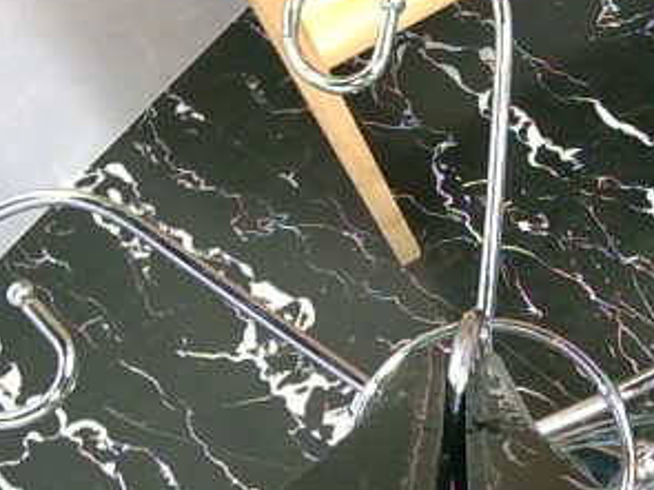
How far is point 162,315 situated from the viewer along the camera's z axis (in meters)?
0.583

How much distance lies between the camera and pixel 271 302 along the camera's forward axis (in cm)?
56.3

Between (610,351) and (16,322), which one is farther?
(16,322)

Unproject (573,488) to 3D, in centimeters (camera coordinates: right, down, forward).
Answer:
(2.4, 2.4, 8.3)

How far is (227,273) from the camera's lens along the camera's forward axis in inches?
22.95

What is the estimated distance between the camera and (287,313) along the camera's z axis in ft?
1.826

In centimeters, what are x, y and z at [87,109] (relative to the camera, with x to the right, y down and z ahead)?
(-16.0, -9.2, 62.1)

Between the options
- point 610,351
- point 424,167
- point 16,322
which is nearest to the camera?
point 610,351

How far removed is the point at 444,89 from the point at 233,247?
0.177m

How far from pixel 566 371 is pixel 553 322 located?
0.032m

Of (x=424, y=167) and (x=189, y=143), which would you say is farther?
(x=189, y=143)

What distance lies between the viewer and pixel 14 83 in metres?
0.569

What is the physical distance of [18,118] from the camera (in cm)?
58.7

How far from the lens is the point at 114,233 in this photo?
0.621 m

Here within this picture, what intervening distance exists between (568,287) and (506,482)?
0.441m

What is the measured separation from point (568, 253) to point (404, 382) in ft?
1.373

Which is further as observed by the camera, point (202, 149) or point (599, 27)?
point (202, 149)

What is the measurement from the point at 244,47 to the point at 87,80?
116 millimetres

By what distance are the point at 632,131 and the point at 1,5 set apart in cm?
38.7

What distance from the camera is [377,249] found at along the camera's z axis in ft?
1.824

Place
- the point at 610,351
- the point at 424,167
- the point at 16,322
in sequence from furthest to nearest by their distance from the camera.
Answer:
the point at 16,322
the point at 424,167
the point at 610,351

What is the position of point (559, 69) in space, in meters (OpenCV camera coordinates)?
(0.157, -0.119, 0.570)

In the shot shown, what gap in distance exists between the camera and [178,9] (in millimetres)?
628
